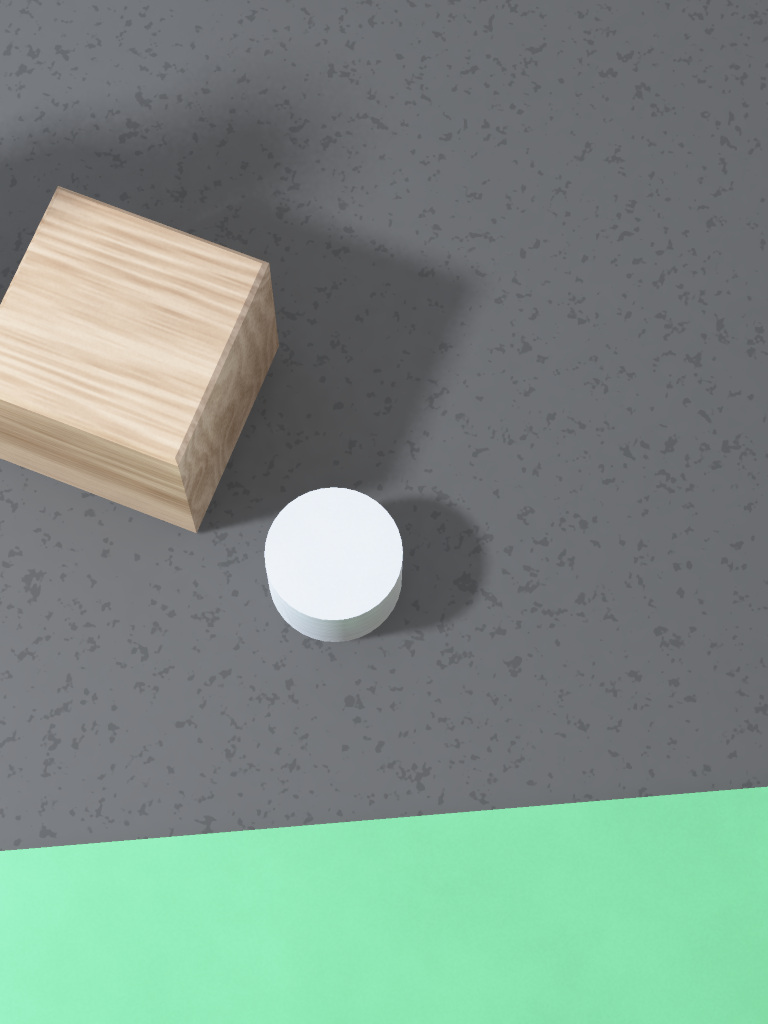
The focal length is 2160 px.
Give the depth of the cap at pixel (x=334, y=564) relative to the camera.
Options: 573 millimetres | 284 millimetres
573 millimetres

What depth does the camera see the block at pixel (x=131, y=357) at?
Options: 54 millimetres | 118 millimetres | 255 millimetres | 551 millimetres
551 millimetres

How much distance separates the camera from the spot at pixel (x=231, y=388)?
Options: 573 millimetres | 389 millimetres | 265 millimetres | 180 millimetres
573 millimetres

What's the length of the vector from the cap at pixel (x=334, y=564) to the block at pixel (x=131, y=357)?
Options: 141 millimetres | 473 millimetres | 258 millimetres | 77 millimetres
77 millimetres

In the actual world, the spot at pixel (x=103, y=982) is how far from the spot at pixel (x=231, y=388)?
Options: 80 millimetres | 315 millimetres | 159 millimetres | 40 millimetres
159 millimetres

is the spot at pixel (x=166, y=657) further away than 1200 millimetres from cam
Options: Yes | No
No

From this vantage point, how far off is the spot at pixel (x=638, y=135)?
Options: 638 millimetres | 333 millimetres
638 millimetres

